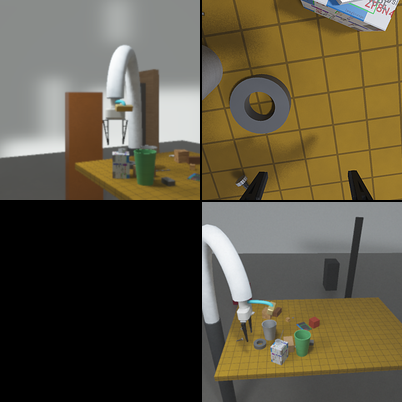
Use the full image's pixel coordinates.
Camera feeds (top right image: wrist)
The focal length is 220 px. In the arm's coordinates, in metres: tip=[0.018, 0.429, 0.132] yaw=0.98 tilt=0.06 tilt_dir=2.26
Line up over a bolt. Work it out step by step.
Bolt: at (242, 182)
Going straight down, the gripper lands at: (310, 125)
Error right in the image ~ -0.082 m
Error up in the image ~ -0.065 m
Image right, in the arm's axes = (cos(yaw), sin(yaw)) = (cos(0.98), sin(0.98)) = (0.557, 0.830)
Image up, in the arm's axes = (-sin(yaw), cos(yaw)) = (-0.830, 0.557)
Move = error right * image right + error up * image up = -0.082 * (0.557, 0.830) + (-0.065) * (-0.830, 0.557) = (0.008, -0.104) m
Goal = tip + move = (0.018, 0.429) + (0.008, -0.104) = (0.026, 0.325) m
Length of the move = sqrt(0.008**2 + (-0.104)**2) = 0.104 m
Lined up already (within 0.02 m)? 0.104 >= 0.02, so no
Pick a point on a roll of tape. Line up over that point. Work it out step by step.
Roll of tape: at (252, 116)
Going straight down, the gripper lands at: (310, 125)
Error right in the image ~ -0.061 m
Error up in the image ~ 0.018 m
Image right, in the arm's axes = (cos(yaw), sin(yaw)) = (cos(0.98), sin(0.98)) = (0.557, 0.830)
Image up, in the arm's axes = (-sin(yaw), cos(yaw)) = (-0.830, 0.557)
Move = error right * image right + error up * image up = -0.061 * (0.557, 0.830) + 0.018 * (-0.830, 0.557) = (-0.049, -0.041) m
Goal = tip + move = (0.018, 0.429) + (-0.049, -0.041) = (-0.031, 0.388) m
Length of the move = sqrt((-0.049)**2 + (-0.041)**2) = 0.064 m
Lined up already (within 0.02 m)? 0.064 >= 0.02, so no
